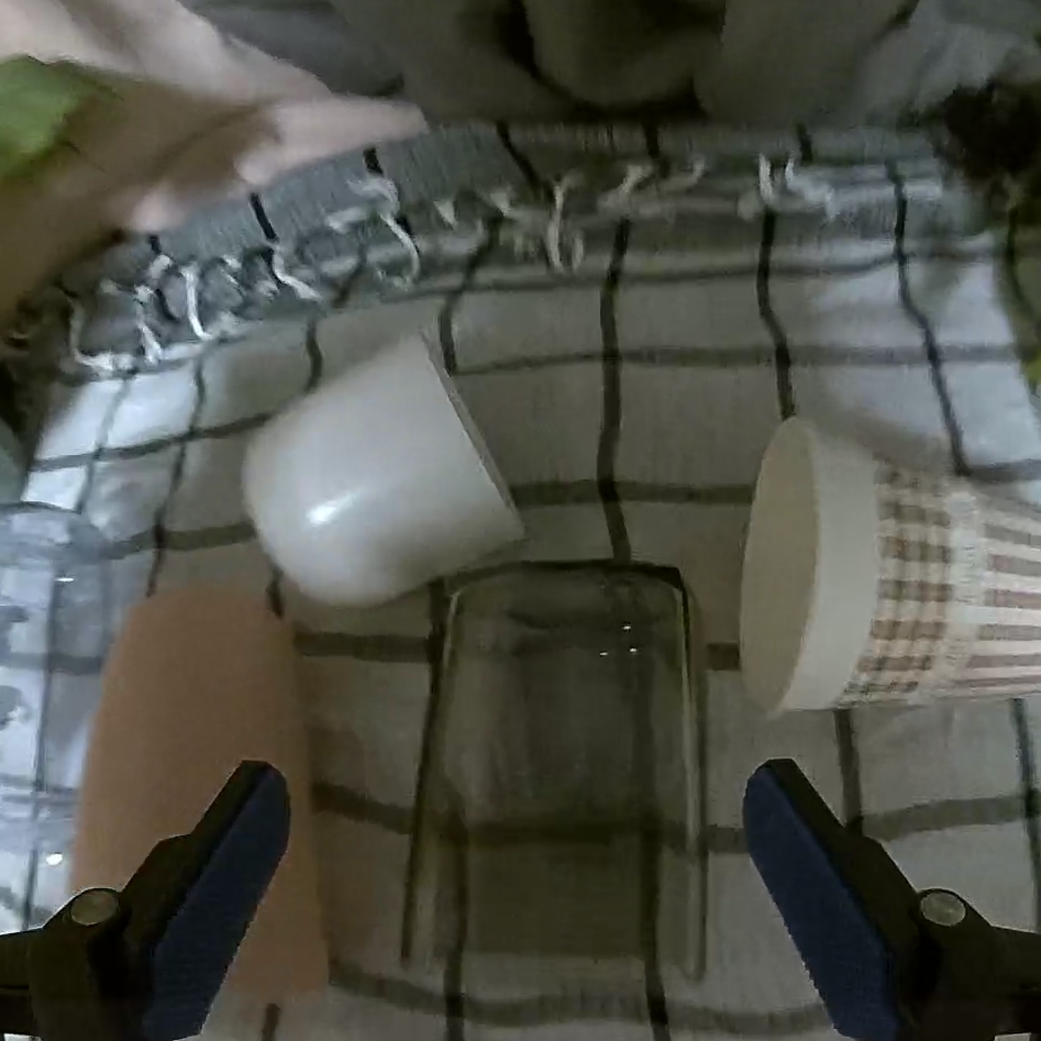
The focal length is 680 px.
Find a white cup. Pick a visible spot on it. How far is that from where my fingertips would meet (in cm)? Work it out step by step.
Where the fingertips would meet: at (515, 772), depth ≈ 12.9 cm
White cup: at (372, 489), depth ≈ 16.7 cm
Forward = object depth - fingertip depth = 16.7 - 12.9 = 3.8 cm
Right of the fingertips ≈ -3.6 cm
Down from the fingertips ≈ -6.1 cm
Straight-line distance = sqrt(forward^2 + right^2 + down^2) = sqrt(3.8^2 + (-3.6)^2 + (-6.1)^2) = 8.0 cm
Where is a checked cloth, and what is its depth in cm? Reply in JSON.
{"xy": [628, 300], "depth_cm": 24.1}
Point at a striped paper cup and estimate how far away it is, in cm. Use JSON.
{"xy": [885, 583], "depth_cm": 12.2}
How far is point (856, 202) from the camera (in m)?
0.225
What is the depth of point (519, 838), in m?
0.177
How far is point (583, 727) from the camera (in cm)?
18.6
